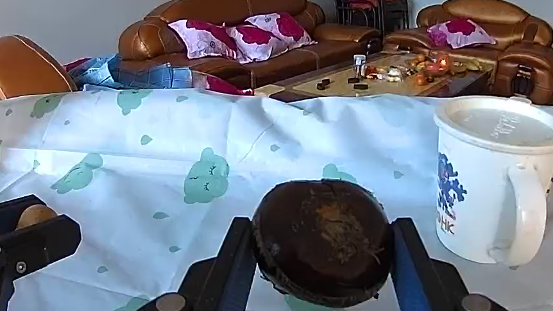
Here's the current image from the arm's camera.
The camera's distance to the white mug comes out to 0.209 metres.
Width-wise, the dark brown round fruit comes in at 0.038 metres.
